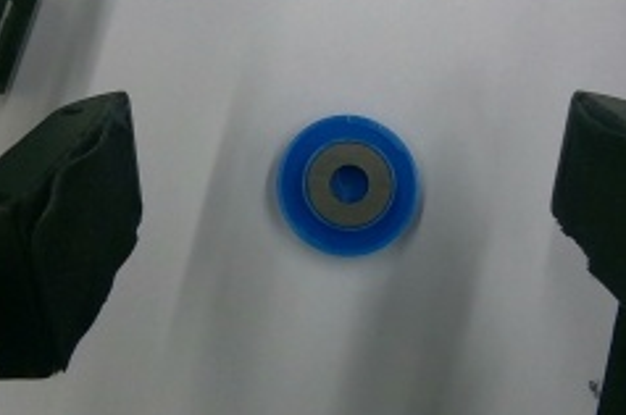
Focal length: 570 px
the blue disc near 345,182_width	0.029 metres.
